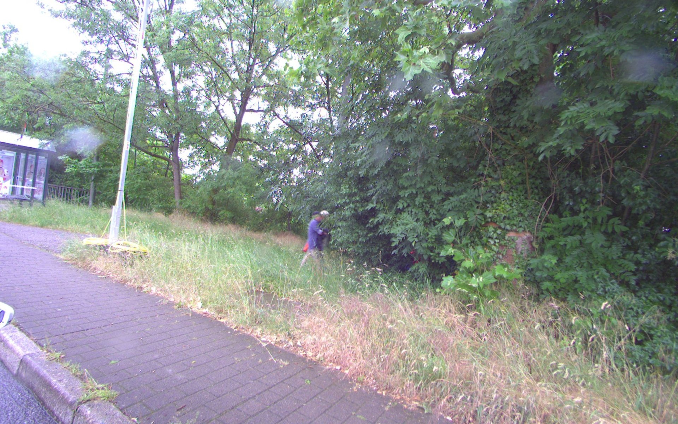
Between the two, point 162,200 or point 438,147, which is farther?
point 162,200

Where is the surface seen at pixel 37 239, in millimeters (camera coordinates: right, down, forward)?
(-7248, 415, 8328)

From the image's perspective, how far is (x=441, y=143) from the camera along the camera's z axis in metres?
4.52

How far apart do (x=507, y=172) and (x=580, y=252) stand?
1.15 m

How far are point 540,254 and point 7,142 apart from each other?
15344 millimetres

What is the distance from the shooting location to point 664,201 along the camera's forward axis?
3320 millimetres

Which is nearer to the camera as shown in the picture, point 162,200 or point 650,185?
point 650,185

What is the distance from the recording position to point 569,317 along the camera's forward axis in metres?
3.70

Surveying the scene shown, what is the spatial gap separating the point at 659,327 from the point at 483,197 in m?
2.02

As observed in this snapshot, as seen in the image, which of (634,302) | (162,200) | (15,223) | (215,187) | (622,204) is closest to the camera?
(634,302)

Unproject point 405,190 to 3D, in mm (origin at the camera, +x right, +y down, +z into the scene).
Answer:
(861, -392, 4602)

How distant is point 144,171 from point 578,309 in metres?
17.6

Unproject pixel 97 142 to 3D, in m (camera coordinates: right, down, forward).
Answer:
(-12.00, -3.76, 17.18)

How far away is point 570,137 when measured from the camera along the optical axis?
3.05 m

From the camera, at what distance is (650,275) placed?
11.7ft

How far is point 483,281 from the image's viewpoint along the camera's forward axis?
340cm

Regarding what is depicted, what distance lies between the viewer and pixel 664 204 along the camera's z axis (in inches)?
129

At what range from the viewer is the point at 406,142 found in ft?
13.8

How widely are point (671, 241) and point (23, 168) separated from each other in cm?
2116

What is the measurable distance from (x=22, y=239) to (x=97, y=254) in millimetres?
4344

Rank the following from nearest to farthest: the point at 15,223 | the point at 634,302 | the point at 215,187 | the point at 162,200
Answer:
the point at 634,302, the point at 15,223, the point at 215,187, the point at 162,200

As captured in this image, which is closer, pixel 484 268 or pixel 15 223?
pixel 484 268

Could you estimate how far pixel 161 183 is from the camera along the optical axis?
1618 centimetres
